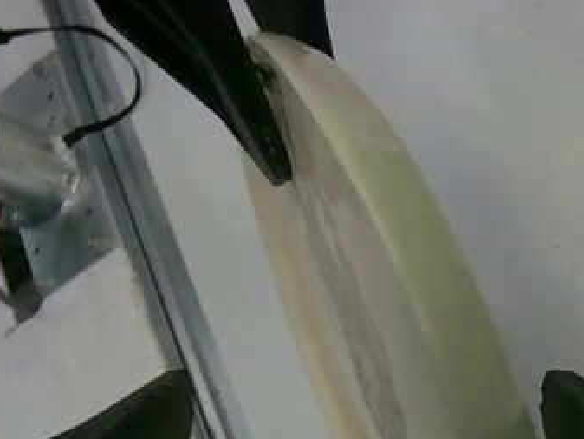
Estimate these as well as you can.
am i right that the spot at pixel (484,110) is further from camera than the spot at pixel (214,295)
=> no
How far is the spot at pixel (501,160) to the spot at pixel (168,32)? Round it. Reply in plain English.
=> About 27 cm apart.
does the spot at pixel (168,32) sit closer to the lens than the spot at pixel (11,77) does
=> yes
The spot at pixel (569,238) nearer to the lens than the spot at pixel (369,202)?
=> no
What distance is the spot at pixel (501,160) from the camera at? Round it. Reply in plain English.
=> Roughly 41 cm.
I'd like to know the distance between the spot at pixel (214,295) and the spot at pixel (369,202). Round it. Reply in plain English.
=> My estimate is 37 cm.
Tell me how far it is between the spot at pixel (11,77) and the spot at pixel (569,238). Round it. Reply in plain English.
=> Somewhere around 50 cm.
